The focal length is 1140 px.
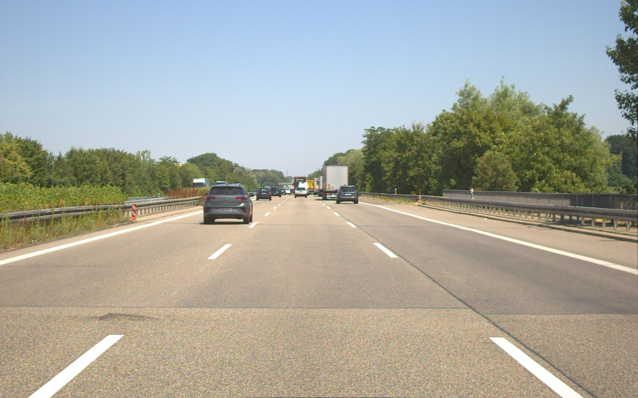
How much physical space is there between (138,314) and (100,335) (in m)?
1.89

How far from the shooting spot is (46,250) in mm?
26359

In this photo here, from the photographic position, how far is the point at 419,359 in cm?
1013

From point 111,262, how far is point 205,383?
542 inches

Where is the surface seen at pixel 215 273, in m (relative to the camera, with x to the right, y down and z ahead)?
(-1.75, 1.34, 19.61)

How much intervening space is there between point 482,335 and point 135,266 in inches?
426

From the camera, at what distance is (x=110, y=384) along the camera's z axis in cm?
859

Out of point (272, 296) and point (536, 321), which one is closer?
point (536, 321)

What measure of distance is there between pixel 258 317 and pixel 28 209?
75.4 ft

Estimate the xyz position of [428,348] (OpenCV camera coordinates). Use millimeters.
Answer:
(1064, 1456, 10859)

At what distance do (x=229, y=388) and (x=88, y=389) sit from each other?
106cm

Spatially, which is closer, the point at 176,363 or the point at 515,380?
the point at 515,380

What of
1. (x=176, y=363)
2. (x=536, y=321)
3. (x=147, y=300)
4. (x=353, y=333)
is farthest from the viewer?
(x=147, y=300)

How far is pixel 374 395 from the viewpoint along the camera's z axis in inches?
326

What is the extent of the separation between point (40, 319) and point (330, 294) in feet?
15.2

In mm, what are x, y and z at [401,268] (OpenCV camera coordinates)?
(1540, 1325, 20733)

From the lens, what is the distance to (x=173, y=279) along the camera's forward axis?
1857 cm

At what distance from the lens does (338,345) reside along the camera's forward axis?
11.0 metres

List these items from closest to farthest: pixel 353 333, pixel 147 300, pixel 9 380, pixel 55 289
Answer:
pixel 9 380 → pixel 353 333 → pixel 147 300 → pixel 55 289

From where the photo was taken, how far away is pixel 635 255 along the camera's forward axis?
24879 mm

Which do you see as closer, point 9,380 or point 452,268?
point 9,380

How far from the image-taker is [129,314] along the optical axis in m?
13.4

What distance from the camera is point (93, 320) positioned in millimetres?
12636
